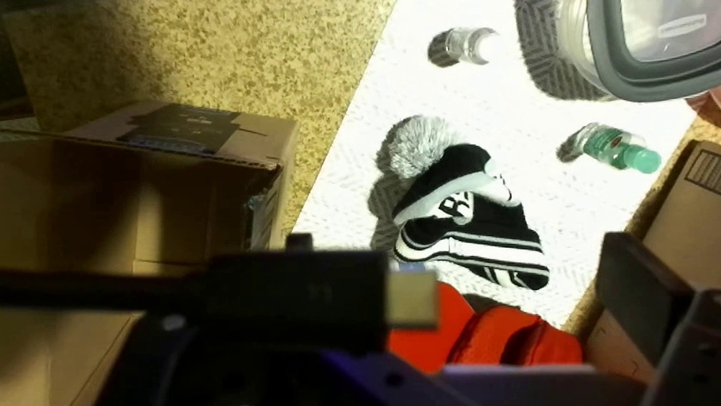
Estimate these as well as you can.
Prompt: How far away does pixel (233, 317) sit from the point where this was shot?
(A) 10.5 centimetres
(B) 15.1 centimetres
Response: A

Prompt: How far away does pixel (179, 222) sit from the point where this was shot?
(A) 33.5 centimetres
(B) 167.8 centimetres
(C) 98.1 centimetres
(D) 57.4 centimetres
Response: D

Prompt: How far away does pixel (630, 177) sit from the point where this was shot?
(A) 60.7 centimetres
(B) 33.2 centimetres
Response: A

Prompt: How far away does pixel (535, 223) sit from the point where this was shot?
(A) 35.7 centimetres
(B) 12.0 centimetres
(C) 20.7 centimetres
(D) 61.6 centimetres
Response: D

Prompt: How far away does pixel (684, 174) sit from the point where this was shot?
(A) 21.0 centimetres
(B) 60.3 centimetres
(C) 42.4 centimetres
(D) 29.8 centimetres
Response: B

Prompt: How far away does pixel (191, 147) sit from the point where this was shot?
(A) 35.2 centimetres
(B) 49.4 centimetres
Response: A

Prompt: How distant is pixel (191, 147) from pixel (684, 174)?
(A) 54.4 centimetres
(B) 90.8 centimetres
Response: A

